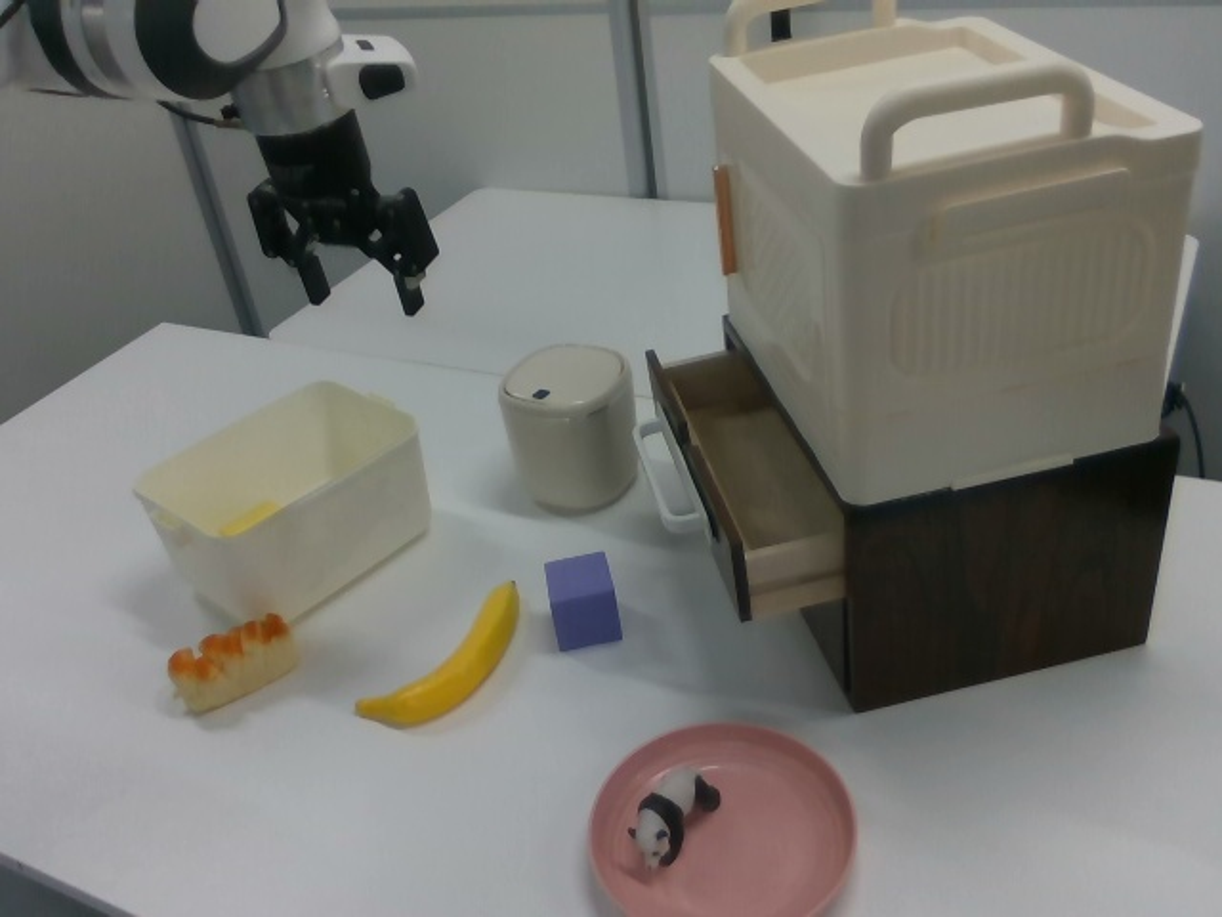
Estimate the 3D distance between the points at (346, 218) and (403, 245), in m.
0.049
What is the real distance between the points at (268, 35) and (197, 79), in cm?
5.7
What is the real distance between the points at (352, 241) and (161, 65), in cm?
22.3
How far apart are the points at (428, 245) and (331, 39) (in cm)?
16.7
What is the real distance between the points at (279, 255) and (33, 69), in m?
0.244
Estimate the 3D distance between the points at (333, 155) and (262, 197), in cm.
10.2
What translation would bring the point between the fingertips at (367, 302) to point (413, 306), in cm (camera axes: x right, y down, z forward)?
4.3, 0.7, -2.7
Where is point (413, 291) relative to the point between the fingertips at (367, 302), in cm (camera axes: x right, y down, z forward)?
4.5, -0.4, -3.8
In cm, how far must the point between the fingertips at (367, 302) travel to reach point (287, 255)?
7.4
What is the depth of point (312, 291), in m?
0.960
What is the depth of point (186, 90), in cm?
71.4
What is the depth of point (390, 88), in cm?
83.6
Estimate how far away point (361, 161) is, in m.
0.866
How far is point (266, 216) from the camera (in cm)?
92.0
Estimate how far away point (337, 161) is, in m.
0.846
